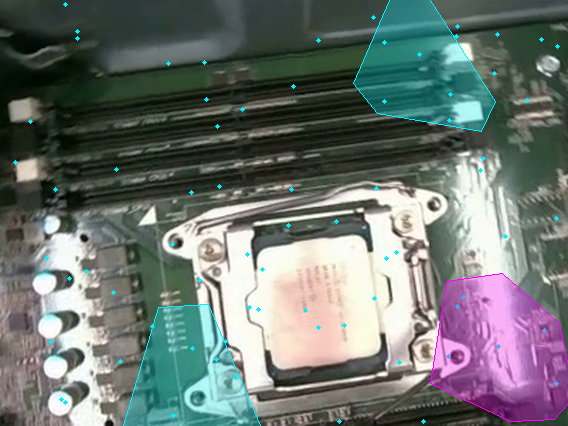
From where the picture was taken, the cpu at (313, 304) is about 0.195 m away.
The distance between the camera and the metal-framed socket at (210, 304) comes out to 0.200 m.
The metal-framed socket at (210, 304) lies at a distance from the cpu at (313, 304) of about 0.037 m.
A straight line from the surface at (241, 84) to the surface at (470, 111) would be 0.082 m long.
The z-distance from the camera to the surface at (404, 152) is 0.203 m.
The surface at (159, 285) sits 0.204 m from the camera.
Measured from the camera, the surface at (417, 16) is 0.197 m away.
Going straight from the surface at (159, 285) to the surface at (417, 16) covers 0.132 m.
